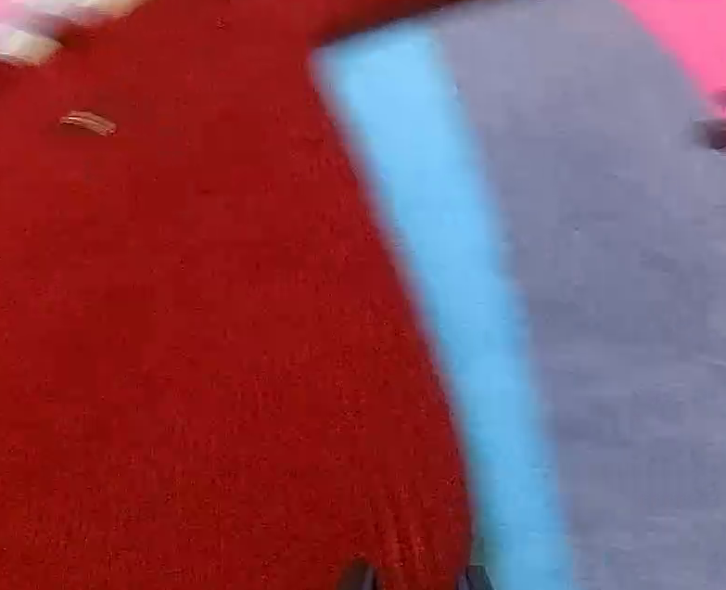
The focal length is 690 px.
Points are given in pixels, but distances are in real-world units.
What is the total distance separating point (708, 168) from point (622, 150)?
43mm

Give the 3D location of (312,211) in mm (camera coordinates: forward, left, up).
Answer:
(312, 23, 38)

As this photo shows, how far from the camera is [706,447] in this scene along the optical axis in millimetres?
214

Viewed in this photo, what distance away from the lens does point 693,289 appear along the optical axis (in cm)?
25.5

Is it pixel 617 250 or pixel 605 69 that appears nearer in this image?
pixel 617 250

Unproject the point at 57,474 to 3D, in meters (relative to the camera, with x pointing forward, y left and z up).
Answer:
(0.242, 0.119, -0.064)

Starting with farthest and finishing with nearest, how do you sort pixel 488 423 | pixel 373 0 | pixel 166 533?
pixel 373 0 → pixel 488 423 → pixel 166 533

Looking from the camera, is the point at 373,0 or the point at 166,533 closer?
the point at 166,533

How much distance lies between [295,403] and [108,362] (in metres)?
0.091

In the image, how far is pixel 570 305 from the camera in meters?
0.266

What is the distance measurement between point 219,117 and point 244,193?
0.082 metres

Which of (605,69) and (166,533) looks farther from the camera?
(605,69)

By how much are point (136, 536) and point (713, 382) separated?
0.691 feet

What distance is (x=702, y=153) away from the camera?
30.3cm

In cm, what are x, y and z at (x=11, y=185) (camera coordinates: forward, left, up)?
(43.0, 23.9, 8.3)

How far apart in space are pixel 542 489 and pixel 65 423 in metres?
0.184

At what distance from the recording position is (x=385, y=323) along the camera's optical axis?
252 mm

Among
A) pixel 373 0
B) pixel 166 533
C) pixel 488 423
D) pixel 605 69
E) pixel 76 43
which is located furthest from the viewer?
pixel 76 43

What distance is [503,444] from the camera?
23.7cm

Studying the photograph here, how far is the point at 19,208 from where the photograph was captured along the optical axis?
0.409 m

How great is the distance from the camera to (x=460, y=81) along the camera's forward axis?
386 mm

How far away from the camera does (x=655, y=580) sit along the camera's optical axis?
0.191 metres

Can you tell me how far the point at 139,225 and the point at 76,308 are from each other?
66 mm
